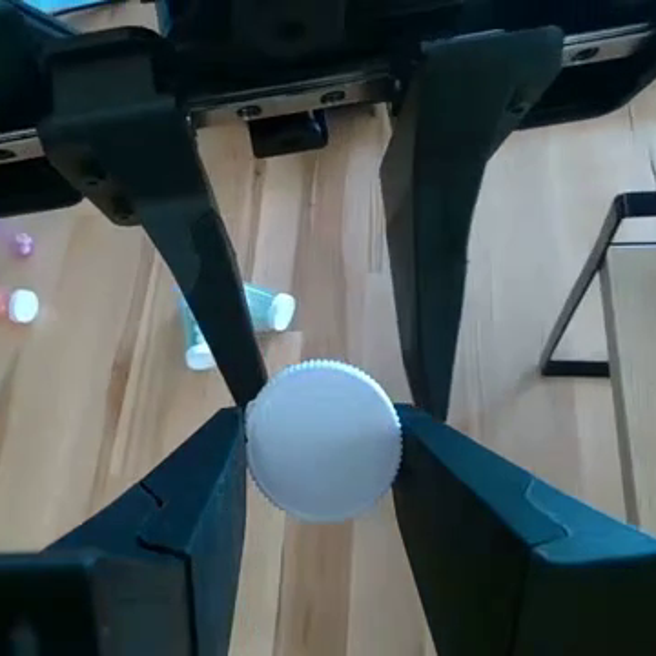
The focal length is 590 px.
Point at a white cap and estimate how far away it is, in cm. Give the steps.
Location: (323, 434)
Opposite edges: (324, 361), (324, 522)
Apparent size = 522 - 361 = 161 px
Real size: about 2.7 cm
Depth = focal length * real size / apparent size = 590 * 2.7 / 161 = 9.9 cm
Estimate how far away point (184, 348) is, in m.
0.45
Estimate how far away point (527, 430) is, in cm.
36.6
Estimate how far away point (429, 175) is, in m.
0.12
